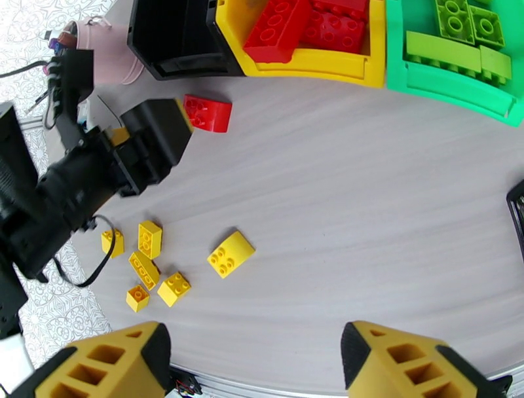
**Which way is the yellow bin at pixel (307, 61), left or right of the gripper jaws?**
Right, that's it.

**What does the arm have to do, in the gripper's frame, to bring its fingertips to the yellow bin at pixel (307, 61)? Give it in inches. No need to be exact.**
It's 1 in to the right, 4 in up and 6 in forward.

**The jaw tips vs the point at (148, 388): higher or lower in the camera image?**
In the camera image, the jaw tips appear higher than the point at (148, 388).

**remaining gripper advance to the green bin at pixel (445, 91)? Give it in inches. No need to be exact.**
Still 4 in.

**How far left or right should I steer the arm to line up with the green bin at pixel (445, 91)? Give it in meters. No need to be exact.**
From here, 0.13 m to the right.

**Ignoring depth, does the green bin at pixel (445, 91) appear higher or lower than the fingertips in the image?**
The green bin at pixel (445, 91) is higher in the image.

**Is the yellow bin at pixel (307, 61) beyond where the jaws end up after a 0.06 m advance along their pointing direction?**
Yes

